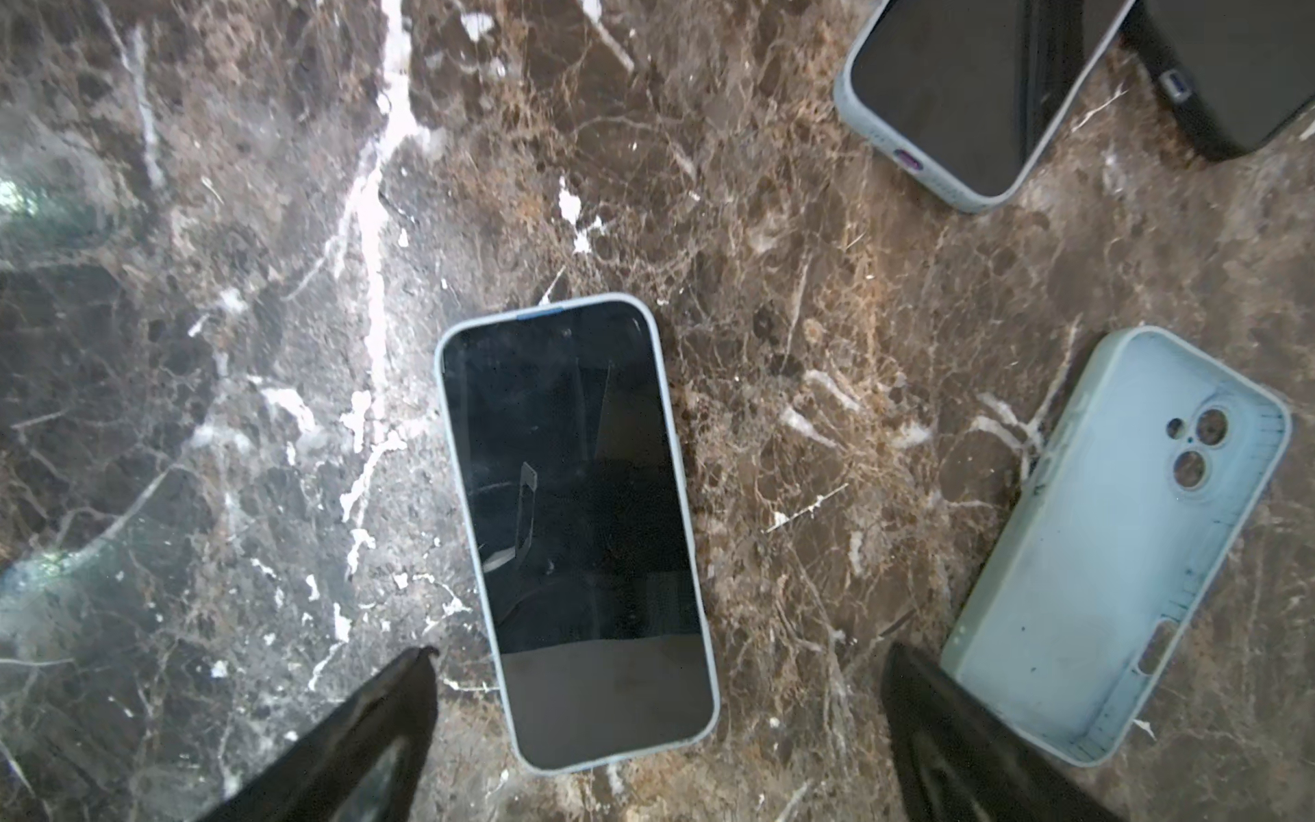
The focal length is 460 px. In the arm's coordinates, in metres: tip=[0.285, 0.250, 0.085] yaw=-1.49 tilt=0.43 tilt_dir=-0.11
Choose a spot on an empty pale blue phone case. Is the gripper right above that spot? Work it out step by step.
Empty pale blue phone case: pixel (1111, 555)
Going straight down, the gripper lands at: (636, 551)
Gap right in the picture ~ 0.185 m
Gap up in the picture ~ -0.009 m
Picture right, in the arm's axes = (cos(yaw), sin(yaw)) = (cos(-1.49), sin(-1.49)) = (0.081, -0.997)
Picture up, in the arm's axes = (-sin(yaw), cos(yaw)) = (0.997, 0.081)
Move = gap right * picture right + gap up * picture up = 0.185 * (0.081, -0.997) + (-0.009) * (0.997, 0.081) = (0.006, -0.185) m
Target = tip + move = (0.285, 0.250) + (0.006, -0.185) = (0.291, 0.065) m
Length of the move = sqrt(0.006**2 + (-0.185)**2) = 0.185 m
Lined up (within 0.02 m)? 0.185 >= 0.02, so no
